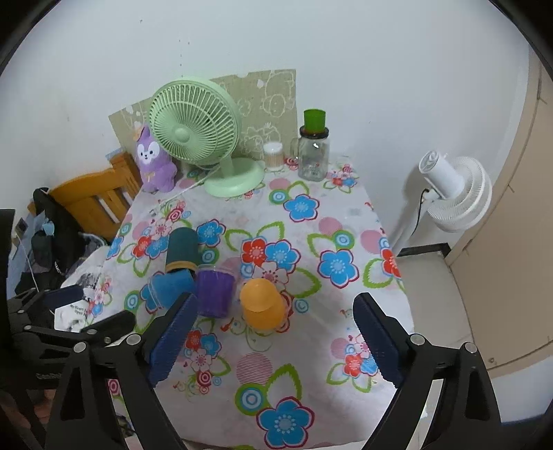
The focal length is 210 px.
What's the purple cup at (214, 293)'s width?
0.06 m
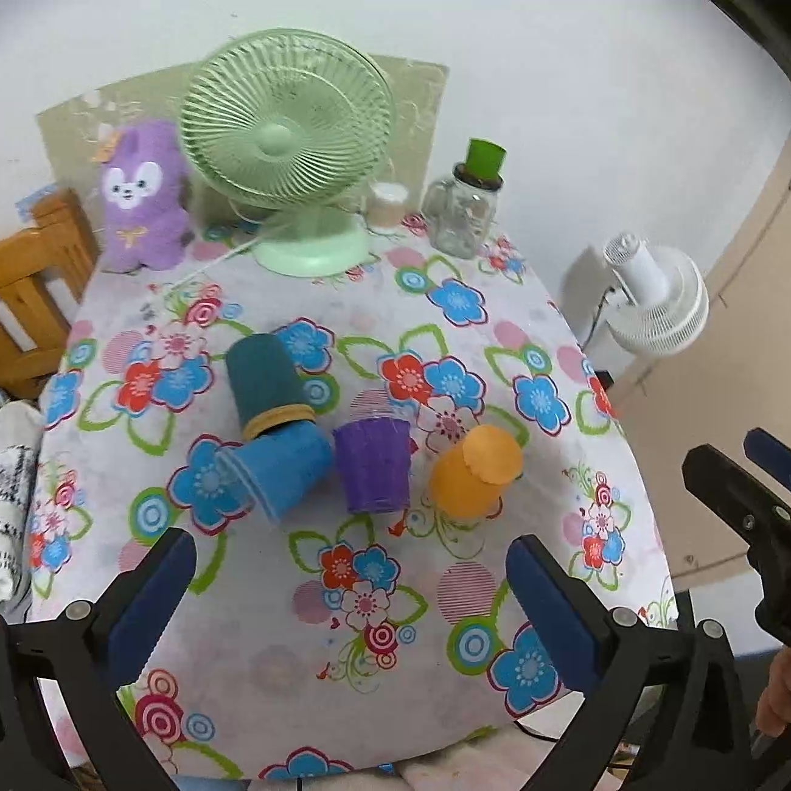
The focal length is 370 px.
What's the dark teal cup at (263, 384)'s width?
0.06 m
